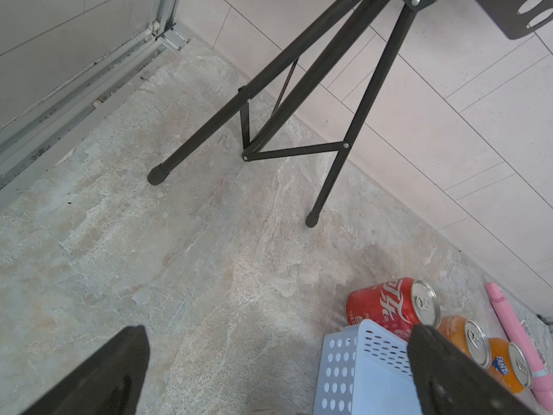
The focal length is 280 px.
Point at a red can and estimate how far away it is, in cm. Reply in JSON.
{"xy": [399, 303], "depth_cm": 33.9}
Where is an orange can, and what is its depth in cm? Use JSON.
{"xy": [509, 368], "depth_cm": 38.3}
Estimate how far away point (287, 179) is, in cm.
46.5
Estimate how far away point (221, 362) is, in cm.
29.9
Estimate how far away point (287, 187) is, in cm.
45.6
